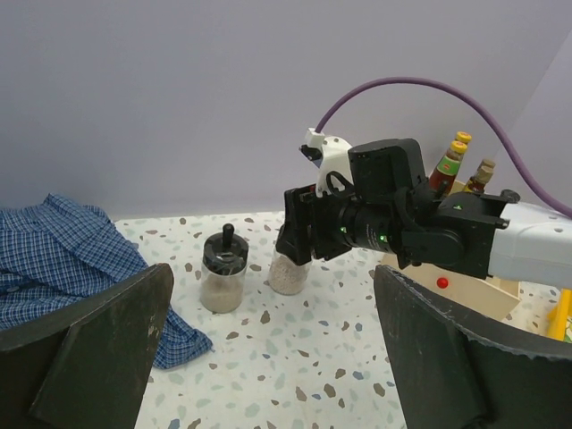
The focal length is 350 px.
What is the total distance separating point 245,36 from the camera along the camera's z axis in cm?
52.8

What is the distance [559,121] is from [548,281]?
652 millimetres

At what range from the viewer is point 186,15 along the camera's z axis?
19.11 inches

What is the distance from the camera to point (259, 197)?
29.07 inches

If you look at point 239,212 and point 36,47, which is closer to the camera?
point 36,47

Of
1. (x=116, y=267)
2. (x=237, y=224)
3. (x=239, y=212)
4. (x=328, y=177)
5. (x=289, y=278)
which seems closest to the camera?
(x=328, y=177)

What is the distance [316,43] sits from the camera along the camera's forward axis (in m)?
0.572

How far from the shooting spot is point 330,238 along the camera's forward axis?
0.437 metres

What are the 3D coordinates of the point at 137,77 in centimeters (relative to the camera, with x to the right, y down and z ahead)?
(-23.0, -20.8, 51.4)

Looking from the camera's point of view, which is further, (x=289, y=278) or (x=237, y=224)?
(x=237, y=224)

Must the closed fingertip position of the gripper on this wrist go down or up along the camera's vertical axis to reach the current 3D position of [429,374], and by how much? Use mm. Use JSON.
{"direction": "down", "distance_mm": 18}

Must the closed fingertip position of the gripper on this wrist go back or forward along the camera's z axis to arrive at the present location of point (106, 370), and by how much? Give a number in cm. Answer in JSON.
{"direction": "back", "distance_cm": 5.4}

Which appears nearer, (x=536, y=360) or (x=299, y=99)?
(x=536, y=360)

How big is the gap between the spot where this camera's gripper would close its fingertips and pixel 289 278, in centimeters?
39.9

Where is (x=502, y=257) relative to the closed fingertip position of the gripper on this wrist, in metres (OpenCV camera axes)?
(0.188, 0.010, 0.146)

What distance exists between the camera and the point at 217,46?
0.525m

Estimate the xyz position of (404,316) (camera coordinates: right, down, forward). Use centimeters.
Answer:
(3.6, 3.2, 11.2)

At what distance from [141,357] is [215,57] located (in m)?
0.514

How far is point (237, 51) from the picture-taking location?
539 mm

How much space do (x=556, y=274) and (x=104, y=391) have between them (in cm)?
32.4

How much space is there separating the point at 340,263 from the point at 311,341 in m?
0.183

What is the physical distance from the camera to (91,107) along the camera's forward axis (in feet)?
1.702

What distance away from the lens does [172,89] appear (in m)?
0.543

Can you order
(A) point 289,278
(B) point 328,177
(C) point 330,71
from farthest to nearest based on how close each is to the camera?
(C) point 330,71 → (A) point 289,278 → (B) point 328,177

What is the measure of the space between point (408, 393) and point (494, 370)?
0.168 feet

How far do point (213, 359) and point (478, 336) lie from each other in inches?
17.64

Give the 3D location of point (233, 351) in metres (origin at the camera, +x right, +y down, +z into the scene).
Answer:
(-0.080, 0.186, 0.480)
